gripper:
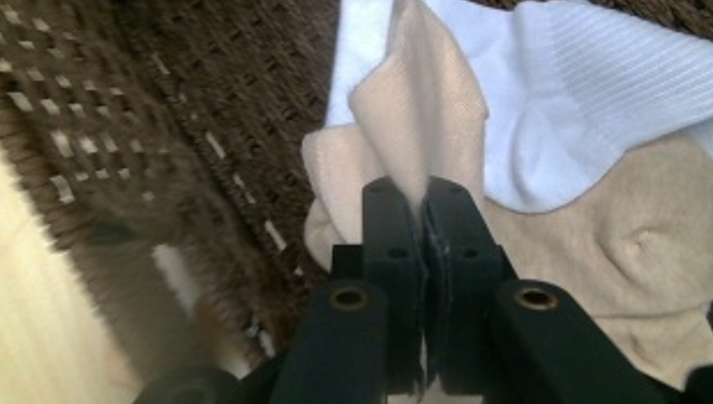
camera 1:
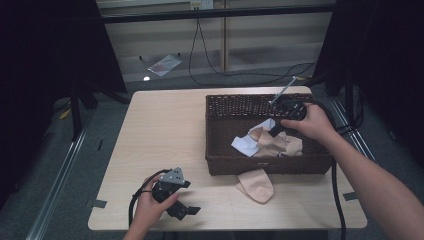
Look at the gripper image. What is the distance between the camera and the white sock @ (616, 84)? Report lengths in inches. 7.4
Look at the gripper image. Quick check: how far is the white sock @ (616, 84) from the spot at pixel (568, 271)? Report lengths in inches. 2.9
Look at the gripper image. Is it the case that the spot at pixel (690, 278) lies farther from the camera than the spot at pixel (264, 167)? No
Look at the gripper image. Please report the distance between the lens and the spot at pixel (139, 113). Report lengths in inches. 7.7
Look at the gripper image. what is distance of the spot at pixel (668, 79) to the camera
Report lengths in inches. 7.1
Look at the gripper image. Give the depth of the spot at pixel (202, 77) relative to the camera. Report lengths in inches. 9.7
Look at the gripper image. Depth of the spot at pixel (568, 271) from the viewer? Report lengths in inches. 7.4
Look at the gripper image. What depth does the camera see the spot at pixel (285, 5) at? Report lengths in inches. 9.5
